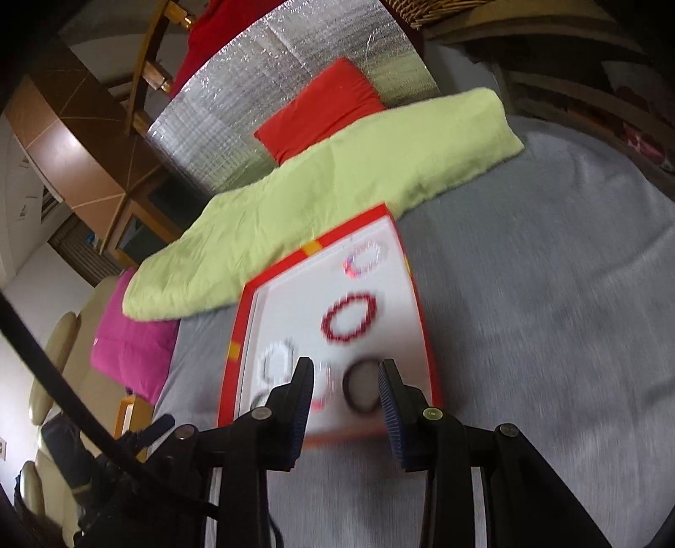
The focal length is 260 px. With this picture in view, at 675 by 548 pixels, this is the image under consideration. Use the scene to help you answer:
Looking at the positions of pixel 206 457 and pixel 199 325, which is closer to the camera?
pixel 206 457

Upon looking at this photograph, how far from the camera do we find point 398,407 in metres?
0.082

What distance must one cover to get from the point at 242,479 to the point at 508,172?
395mm

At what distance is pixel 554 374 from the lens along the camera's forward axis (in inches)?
5.32

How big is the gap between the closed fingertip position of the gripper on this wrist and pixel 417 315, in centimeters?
12.2

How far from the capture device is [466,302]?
21.6cm

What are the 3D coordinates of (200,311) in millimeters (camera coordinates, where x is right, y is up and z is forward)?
(-288, -29, 473)

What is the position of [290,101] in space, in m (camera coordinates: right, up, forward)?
(-0.170, 0.652, 0.670)

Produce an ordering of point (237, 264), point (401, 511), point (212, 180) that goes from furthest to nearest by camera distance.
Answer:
point (212, 180) → point (237, 264) → point (401, 511)

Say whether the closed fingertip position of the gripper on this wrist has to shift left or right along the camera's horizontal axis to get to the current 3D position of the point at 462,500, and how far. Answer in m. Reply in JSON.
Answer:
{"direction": "right", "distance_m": 0.027}

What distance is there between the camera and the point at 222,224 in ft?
1.692

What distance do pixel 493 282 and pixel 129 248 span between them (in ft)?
4.261

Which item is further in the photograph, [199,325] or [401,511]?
[199,325]

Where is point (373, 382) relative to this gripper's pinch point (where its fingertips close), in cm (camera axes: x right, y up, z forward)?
(2.6, -3.8, 8.5)

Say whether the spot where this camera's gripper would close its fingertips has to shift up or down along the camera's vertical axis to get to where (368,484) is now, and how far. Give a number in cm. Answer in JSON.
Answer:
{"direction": "down", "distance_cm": 11.3}

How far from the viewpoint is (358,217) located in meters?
0.335

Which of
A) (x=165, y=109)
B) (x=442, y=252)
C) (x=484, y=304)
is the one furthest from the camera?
(x=165, y=109)

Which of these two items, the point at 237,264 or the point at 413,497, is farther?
the point at 237,264

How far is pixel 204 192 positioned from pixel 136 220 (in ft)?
1.044

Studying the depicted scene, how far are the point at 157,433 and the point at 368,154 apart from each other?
457mm

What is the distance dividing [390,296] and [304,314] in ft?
0.391

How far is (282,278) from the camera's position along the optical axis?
40.4cm

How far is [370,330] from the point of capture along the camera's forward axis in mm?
249

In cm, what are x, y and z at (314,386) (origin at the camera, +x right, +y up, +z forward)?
(-2.7, -9.0, 25.0)

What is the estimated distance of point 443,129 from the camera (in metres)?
0.263

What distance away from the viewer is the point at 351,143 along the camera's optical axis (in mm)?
365

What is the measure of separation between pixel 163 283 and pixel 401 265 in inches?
19.53
